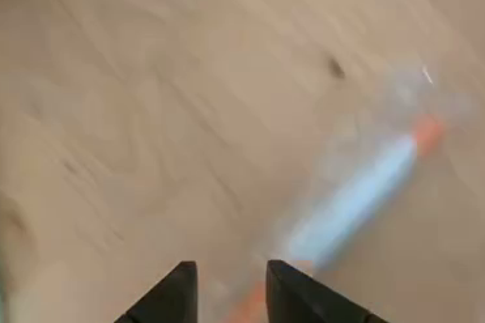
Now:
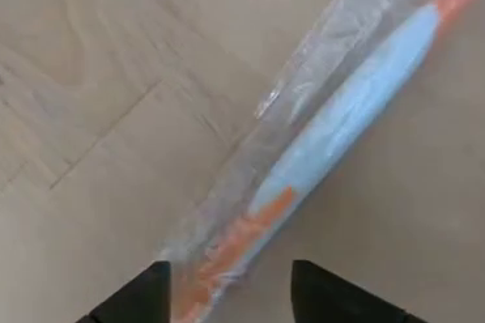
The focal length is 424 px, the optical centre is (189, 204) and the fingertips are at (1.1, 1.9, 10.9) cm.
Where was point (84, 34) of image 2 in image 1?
[138, 140]
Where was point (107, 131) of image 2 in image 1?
[150, 213]
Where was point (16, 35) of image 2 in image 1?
[87, 137]
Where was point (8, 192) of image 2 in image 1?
[66, 255]
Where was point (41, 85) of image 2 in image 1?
[101, 175]
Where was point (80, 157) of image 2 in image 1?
[126, 231]
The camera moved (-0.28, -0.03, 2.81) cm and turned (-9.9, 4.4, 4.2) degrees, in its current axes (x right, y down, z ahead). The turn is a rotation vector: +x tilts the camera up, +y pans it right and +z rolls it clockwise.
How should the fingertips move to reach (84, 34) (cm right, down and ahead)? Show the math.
Same point in image 1: (138, 140)
Lens distortion: small
Without the rotation = (138, 140) rotated by (9.9, -4.4, -4.2) degrees = (94, 66)
Disparity in y = 66 − 34 = 32 px
Pixels from centre = 66 − 204 = -138 px
Depth = (focal length × move down − pixels from centre × move ahead) ÷ disparity = (424 × (-0.03) − (-138) × 2.81) ÷ 32 = (-12.72 − (-387.78)) ÷ 32 = 375.06 ÷ 32 = 11.7 cm
Right of the camera = (x − centre x) × depth ÷ focal length = (84 − 189) × 11.7 ÷ 424 = -2.9 cm
Down from the camera = (y − centre y) × depth ÷ focal length = (34 − 204) × 11.7 ÷ 424 = -4.7 cm
From the fingertips = (right, down, depth) − fingertips = (-2.9, -4.7, 11.7) − (1.1, 1.9, 10.9) = (-4.0, -6.6, 0.8) cm
Would the fingertips close on that exact spot? no
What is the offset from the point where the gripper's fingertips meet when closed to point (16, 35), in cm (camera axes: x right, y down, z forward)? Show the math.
Same point in image 1: (87, 137)
Lens distortion: small
Without the rotation = (87, 137) rotated by (9.9, -4.4, -4.2) degrees = (39, 66)
Disparity in y = 66 − 35 = 31 px
Pixels from centre = 66 − 204 = -138 px
Depth = (focal length × move down − pixels from centre × move ahead) ÷ disparity = (424 × (-0.03) − (-138) × 2.81) ÷ 31 = (-12.72 − (-387.78)) ÷ 31 = 375.06 ÷ 31 = 12.1 cm
Right of the camera = (x − centre x) × depth ÷ focal length = (16 − 189) × 12.1 ÷ 424 = -4.9 cm
Down from the camera = (y − centre y) × depth ÷ focal length = (35 − 204) × 12.1 ÷ 424 = -4.8 cm
From the fingertips = (right, down, depth) − fingertips = (-4.9, -4.8, 12.1) − (1.1, 1.9, 10.9) = (-6.0, -6.7, 1.2) cm
Would the fingertips close on that exact spot? no
